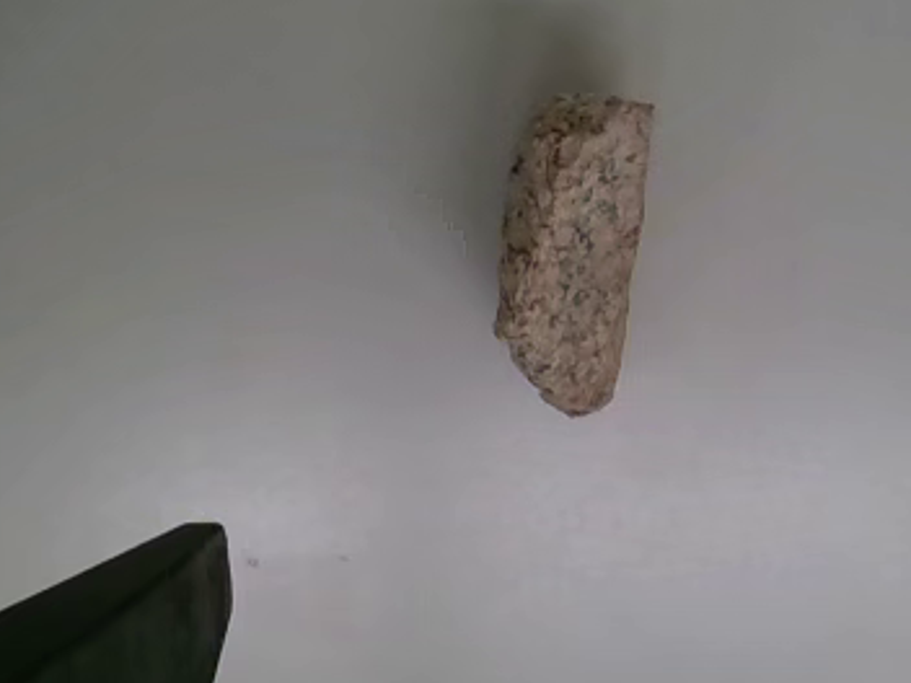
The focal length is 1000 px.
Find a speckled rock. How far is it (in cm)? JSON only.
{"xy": [581, 174], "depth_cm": 17.5}
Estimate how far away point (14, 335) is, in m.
0.21
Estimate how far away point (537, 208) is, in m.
0.18
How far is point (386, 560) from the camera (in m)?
0.24
